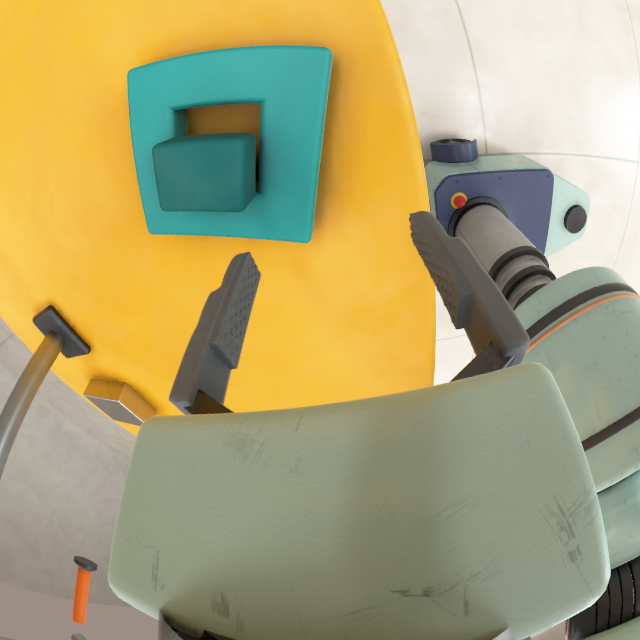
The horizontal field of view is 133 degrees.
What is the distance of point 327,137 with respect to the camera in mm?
139

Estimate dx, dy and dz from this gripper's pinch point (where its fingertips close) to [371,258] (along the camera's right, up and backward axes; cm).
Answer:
(3.3, 0.8, -6.9)

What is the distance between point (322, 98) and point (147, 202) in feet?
0.419

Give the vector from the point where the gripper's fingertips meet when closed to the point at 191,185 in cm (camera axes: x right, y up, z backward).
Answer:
(-7.0, 3.1, 1.2)

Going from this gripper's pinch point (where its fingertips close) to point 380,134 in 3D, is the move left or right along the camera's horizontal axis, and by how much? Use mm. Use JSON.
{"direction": "right", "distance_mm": 31}

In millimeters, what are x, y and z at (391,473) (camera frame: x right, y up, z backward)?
(10, -21, -33)

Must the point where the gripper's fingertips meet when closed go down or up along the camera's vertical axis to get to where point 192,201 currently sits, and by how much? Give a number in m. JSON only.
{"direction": "up", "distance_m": 0.024}

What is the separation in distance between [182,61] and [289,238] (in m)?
0.129

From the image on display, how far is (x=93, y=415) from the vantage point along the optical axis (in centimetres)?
307.9

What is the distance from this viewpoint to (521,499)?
0.024 meters

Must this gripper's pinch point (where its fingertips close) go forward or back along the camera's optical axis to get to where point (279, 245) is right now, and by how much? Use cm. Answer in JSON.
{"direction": "forward", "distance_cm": 6.6}

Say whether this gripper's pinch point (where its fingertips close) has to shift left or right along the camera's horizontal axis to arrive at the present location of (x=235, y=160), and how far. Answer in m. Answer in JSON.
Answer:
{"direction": "left", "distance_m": 0.044}

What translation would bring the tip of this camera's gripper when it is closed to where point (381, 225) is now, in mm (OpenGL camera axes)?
(37, 28, -49)

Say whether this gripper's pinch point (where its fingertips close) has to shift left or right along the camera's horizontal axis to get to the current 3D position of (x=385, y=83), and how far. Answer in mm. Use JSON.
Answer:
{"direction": "right", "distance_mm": 32}

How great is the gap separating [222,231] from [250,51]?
112 mm

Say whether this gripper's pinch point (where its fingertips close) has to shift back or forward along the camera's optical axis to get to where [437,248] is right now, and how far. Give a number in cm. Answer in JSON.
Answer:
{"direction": "back", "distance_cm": 3.8}

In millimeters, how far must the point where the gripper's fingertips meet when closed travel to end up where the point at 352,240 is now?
65

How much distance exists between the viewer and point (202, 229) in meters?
0.164

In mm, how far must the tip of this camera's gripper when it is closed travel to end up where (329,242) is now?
65

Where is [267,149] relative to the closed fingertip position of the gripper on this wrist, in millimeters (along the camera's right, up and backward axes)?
(-33, 55, 2)
